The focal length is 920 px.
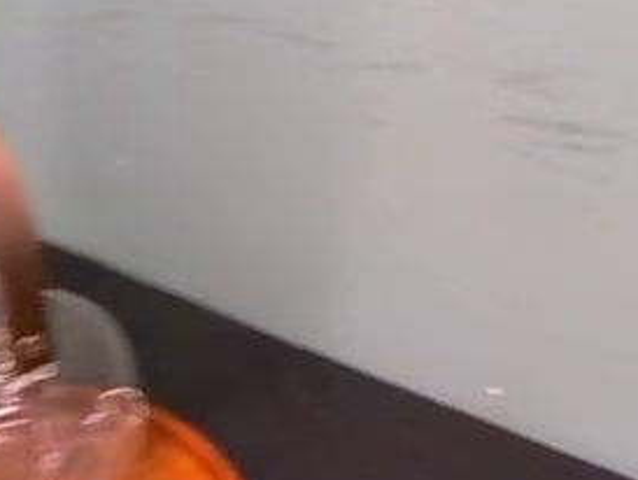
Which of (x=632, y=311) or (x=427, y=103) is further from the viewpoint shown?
(x=427, y=103)

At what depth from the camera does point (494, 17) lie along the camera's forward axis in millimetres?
419

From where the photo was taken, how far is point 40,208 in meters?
0.709

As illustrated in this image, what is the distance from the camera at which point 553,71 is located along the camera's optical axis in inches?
15.97

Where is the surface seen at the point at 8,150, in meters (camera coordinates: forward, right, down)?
(0.714, -0.221, -0.062)

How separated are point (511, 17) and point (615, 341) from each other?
6.09 inches

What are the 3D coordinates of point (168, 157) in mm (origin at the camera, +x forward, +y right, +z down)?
(596, -90, -49)

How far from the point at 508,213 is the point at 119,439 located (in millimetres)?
209

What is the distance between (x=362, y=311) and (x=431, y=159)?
0.105 meters

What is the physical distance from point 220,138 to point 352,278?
0.383 feet

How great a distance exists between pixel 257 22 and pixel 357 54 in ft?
0.227

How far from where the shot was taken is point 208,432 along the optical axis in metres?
0.467

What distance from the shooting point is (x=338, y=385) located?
0.510 m

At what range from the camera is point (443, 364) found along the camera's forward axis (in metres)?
0.492

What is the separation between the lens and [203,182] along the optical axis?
581 mm

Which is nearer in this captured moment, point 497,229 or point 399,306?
point 497,229

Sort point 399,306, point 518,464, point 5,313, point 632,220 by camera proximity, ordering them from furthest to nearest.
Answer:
point 399,306
point 518,464
point 632,220
point 5,313

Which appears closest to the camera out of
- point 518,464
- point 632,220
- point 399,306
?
point 632,220

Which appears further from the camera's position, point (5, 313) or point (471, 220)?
point (471, 220)

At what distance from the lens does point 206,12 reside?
0.541 meters

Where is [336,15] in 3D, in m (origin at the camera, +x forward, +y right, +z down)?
(0.480, 0.011, -0.111)

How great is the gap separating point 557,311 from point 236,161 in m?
0.217

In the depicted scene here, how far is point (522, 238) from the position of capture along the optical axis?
17.21 inches
